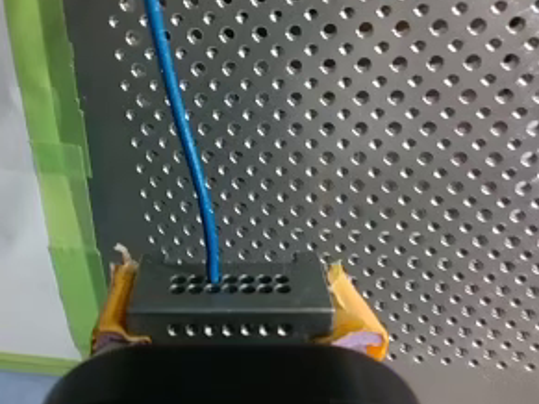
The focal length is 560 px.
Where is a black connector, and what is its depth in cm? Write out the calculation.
Position in the image: (230, 314)
Edge pixels: (130, 298), (328, 298)
Size in the image = 328 − 130 = 198 px
Real size ≈ 4.0 cm
Distance from the camera = focal length × real size ÷ size in the image = 560 × 4.0 ÷ 198 = 11.3 cm
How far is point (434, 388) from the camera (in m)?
0.447
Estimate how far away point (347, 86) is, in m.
0.341
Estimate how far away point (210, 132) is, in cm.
37.2
